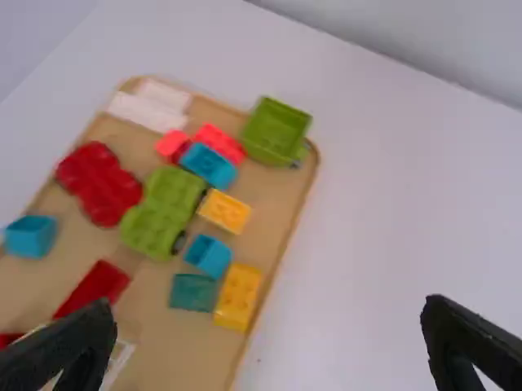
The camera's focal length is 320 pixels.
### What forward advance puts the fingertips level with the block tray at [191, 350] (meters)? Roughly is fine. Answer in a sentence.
To be level with the block tray at [191, 350], the gripper must still advance 0.14 m.

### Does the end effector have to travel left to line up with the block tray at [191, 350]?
Yes

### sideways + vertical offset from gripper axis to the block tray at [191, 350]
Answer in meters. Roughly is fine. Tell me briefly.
Go 0.07 m left and 0.19 m down.

